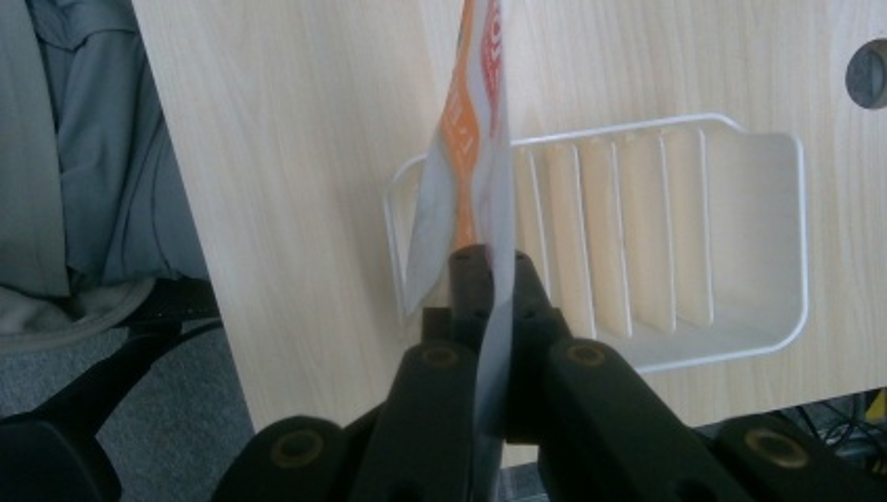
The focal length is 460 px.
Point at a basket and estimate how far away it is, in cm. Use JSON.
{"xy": [743, 210], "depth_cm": 27.9}
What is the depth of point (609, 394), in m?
0.063
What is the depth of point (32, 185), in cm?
34.5
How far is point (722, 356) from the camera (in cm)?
26.8
